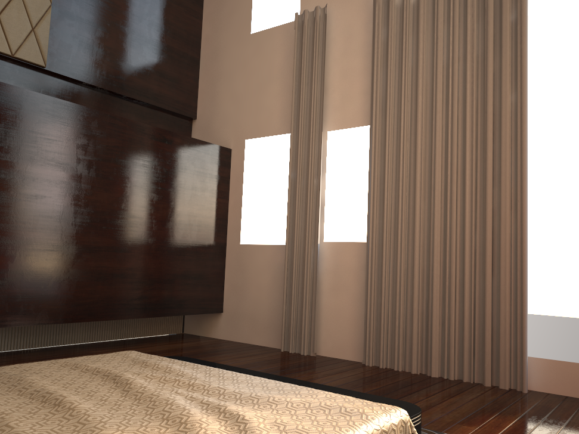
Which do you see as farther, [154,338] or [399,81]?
[154,338]

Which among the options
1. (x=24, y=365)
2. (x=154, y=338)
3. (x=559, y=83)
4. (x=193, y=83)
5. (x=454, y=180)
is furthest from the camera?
(x=193, y=83)

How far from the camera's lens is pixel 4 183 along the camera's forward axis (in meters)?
3.86

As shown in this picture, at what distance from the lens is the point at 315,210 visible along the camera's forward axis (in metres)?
5.01

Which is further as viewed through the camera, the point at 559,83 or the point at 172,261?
the point at 172,261

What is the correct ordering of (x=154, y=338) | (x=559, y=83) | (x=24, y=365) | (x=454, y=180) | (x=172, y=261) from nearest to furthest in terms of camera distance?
1. (x=24, y=365)
2. (x=454, y=180)
3. (x=559, y=83)
4. (x=172, y=261)
5. (x=154, y=338)

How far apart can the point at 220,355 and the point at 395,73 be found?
9.60 ft

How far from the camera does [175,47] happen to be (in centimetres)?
596

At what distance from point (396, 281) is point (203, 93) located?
10.7ft

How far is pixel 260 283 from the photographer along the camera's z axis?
539 cm

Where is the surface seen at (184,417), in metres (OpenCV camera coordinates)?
(-0.29, 0.55, 1.46)

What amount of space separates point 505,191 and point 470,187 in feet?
0.89

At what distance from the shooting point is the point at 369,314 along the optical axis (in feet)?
14.9

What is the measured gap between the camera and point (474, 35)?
420 centimetres

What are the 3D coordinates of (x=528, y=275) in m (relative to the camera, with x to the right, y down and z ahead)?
(2.02, 0.50, 4.47)

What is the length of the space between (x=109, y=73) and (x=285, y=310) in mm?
2937

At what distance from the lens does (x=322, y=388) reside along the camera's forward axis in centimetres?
215

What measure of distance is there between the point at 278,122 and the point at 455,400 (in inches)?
126

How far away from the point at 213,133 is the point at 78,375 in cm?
435

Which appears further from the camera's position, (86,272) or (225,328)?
(225,328)

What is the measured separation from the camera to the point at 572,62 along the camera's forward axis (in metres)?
4.43

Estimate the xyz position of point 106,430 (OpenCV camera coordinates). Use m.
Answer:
(-0.46, 0.53, 1.32)

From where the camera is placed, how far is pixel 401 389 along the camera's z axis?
365 cm
